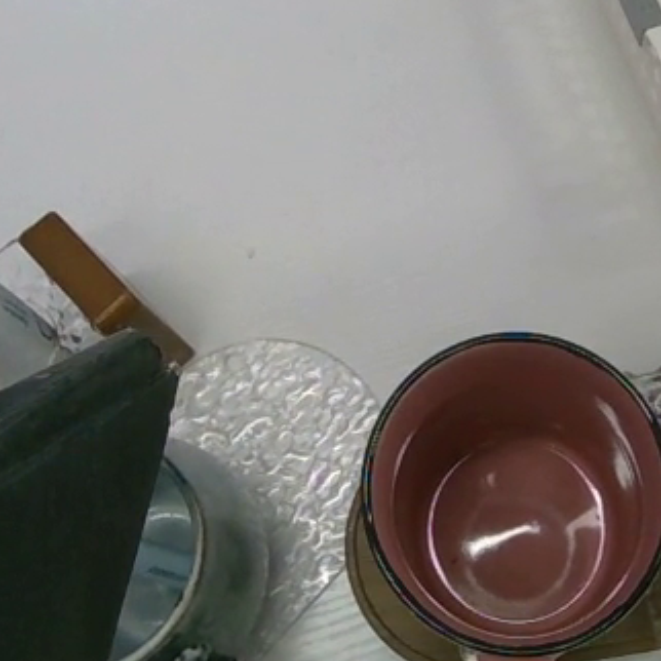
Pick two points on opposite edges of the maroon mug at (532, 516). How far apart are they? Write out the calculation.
Actual span ≈ 8.5 cm
Opposite edges: (435, 358), (602, 631)
Span in the image = √((602 - 435)² + (631 - 358)²) = 320 px
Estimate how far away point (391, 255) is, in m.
0.432
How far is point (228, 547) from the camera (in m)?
0.312
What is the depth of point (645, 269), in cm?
42.1
